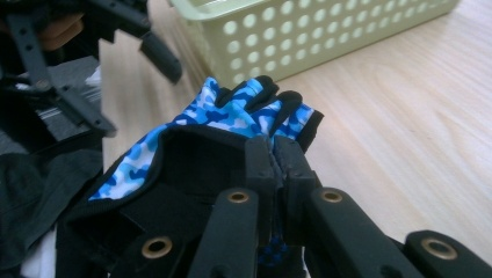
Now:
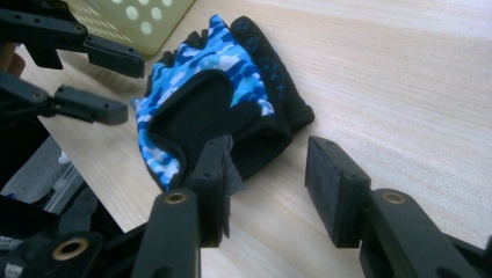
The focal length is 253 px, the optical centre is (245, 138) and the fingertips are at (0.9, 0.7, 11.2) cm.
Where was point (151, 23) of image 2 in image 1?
[243, 62]
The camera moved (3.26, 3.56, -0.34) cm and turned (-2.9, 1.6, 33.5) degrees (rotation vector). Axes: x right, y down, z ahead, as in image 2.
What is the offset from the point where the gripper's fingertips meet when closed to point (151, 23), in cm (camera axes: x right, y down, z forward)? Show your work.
Same point in image 1: (243, 62)
Lens distortion: small
Corrected for the turn = (243, 62) rotated by (2.9, -1.6, -33.5) degrees = (190, 64)
Parallax in y = 64 - 23 = 41 px
Pixels from centre = 64 - 138 = -74 px
Depth = (focal length * move down - pixels from centre * move ahead) / parallax = (253 * 3.56 - (-74) * (-0.34)) / 41 = (900.68 - 25.16) / 41 = 875.52 / 41 = 21.4 cm
Right of the camera = (x - centre x) * depth / focal length = (151 - 245) * 21.4 / 253 = -8.0 cm
Down from the camera = (y - centre y) * depth / focal length = (23 - 138) * 21.4 / 253 = -9.7 cm
Offset = (right, down, depth) - fingertips = (-8.0, -9.7, 21.4) - (0.9, 0.7, 11.2) = (-8.9, -10.4, 10.2) cm
Between the fingers? no
